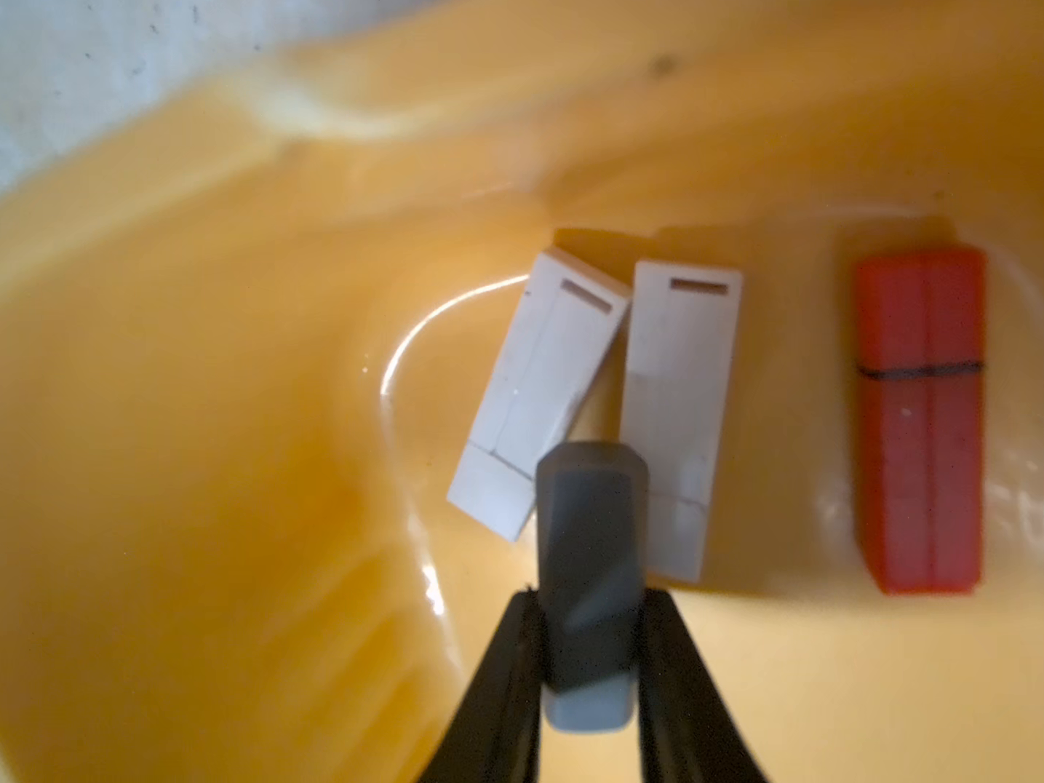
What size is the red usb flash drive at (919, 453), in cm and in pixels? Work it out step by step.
True size ≈ 5.4 cm
Endpoints: (919, 252), (919, 591)
Size in pixels = 591 - 252 = 339 px
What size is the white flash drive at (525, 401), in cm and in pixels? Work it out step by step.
True size ≈ 5.5 cm
Endpoints: (471, 515), (590, 266)
Size in pixels = √((590 - 471)² + (515 - 266)²) = 276 px
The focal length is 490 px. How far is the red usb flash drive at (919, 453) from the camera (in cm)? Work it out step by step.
Depth = focal length × true size / size in pixels = 490 × 5.4 / 339 = 7.8 cm
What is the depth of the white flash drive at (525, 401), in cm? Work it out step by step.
Depth = focal length × true size / size in pixels = 490 × 5.5 / 276 = 9.8 cm
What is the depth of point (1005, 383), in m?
0.081
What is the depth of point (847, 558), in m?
0.094
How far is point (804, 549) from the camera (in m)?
0.096
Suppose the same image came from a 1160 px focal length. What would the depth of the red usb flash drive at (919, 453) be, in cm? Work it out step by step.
Depth = focal length × true size / size in pixels = 1160 × 5.4 / 339 = 18.5 cm
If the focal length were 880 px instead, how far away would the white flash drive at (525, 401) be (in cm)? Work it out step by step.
Depth = focal length × true size / size in pixels = 880 × 5.5 / 276 = 17.5 cm
